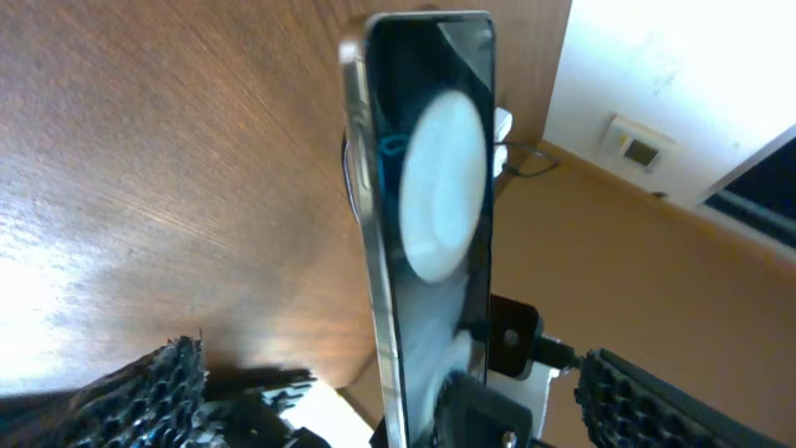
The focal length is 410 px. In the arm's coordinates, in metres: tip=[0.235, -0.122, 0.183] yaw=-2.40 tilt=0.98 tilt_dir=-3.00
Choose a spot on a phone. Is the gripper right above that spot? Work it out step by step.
Phone: at (416, 55)
Spot straight below the gripper: (26, 56)
Offset right in the picture ≈ 0.047 m
Offset up in the picture ≈ 0.045 m
Picture right, in the arm's axes = (cos(yaw), sin(yaw)) = (cos(-2.40), sin(-2.40)) = (-0.737, -0.675)
Picture up, in the arm's axes = (-sin(yaw), cos(yaw)) = (0.675, -0.737)
Move = offset right × picture right + offset up × picture up = 0.047 × (-0.737, -0.675) + 0.045 × (0.675, -0.737) = (-0.004, -0.065) m
Goal = tip + move = (0.235, -0.122) + (-0.004, -0.065) = (0.231, -0.187) m
Length of the move = √((-0.004)² + (-0.065)²) = 0.065 m
Lined up (within 0.02 m)? 0.065 ≥ 0.02, so no
